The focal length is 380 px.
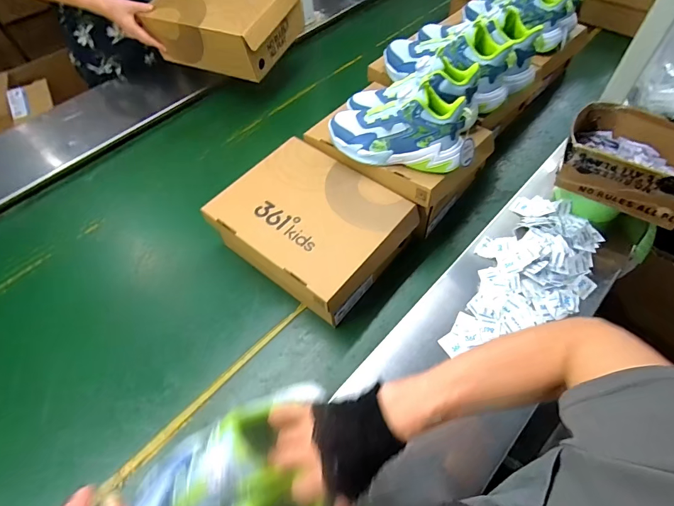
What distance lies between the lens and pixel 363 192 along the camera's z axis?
0.688 m

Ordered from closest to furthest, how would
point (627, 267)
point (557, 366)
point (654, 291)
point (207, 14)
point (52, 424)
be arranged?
point (557, 366), point (52, 424), point (627, 267), point (207, 14), point (654, 291)

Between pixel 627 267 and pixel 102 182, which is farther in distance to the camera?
pixel 102 182

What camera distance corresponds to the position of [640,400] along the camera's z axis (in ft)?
0.744

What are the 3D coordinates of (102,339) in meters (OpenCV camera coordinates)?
(-0.402, 0.149, 0.682)

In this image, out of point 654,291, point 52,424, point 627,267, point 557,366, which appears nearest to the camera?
point 557,366

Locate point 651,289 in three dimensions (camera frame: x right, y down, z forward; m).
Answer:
(0.862, 0.099, 0.985)

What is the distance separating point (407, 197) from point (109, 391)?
1.918 feet

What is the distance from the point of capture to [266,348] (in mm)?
668

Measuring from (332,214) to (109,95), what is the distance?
2.750 ft

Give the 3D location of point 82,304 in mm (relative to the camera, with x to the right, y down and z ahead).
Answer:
(-459, 94, 720)

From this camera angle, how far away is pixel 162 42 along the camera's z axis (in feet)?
3.137

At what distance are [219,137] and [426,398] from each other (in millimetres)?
847

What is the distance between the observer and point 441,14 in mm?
1268

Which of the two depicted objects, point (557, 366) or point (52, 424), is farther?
point (52, 424)

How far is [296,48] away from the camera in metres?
1.158

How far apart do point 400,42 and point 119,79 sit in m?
0.790

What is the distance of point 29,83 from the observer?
1.294 metres

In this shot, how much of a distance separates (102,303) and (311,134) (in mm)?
503

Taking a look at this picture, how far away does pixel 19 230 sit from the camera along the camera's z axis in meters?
0.838

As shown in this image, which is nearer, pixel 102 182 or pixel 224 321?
pixel 224 321

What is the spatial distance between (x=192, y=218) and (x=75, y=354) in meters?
0.334

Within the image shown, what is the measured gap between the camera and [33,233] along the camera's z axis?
83.5 cm
